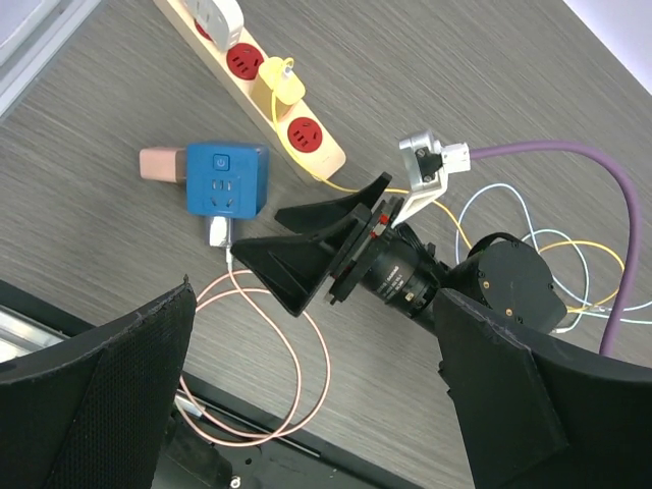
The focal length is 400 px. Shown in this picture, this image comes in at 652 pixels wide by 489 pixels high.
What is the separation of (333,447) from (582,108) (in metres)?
0.584

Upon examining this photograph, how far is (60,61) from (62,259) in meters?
0.177

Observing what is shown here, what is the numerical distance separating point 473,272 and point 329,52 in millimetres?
315

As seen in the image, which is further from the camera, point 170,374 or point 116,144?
point 116,144

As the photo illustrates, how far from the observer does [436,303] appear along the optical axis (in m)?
0.147

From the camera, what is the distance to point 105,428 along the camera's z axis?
0.086 metres

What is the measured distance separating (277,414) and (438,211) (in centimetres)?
29.4

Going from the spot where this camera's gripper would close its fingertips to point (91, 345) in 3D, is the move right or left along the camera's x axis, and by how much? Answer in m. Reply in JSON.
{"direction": "left", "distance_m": 0.050}

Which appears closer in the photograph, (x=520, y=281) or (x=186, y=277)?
(x=520, y=281)

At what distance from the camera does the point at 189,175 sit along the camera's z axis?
330mm

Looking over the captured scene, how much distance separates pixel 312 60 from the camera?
1.443 feet

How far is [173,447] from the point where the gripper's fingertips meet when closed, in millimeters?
176

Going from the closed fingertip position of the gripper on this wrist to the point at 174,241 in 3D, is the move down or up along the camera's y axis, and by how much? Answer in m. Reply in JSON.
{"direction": "up", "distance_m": 0.023}

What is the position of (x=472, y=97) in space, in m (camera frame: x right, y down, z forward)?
(0.188, -0.194, 0.515)

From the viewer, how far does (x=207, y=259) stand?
388 mm

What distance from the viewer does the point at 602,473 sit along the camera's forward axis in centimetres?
6.6

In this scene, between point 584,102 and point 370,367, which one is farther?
point 584,102

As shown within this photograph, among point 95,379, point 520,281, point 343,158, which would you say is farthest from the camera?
point 343,158

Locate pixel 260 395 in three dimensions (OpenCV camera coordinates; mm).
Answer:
(-66, 148, 397)

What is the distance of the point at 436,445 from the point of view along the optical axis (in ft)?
1.525

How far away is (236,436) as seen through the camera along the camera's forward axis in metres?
0.385

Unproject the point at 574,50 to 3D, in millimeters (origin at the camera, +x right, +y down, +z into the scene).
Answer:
(369, -293, 591)

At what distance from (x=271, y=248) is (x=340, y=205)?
100 mm

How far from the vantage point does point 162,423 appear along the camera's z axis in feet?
0.383

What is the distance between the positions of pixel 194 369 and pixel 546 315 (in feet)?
0.991

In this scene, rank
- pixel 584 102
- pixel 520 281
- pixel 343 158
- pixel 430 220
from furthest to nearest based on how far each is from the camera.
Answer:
pixel 584 102
pixel 430 220
pixel 343 158
pixel 520 281

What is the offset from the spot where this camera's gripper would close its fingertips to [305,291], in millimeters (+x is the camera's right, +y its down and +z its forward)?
(-14, 17, 162)
